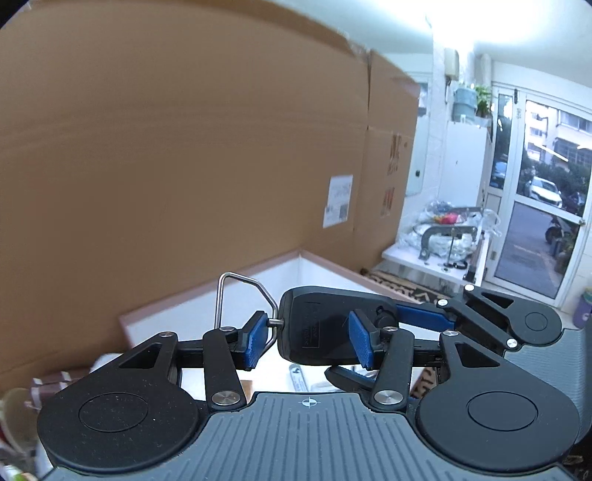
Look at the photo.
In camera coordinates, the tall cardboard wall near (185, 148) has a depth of 256 mm.
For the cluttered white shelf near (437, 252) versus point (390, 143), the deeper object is the cluttered white shelf near (437, 252).
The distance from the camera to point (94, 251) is 214 mm.
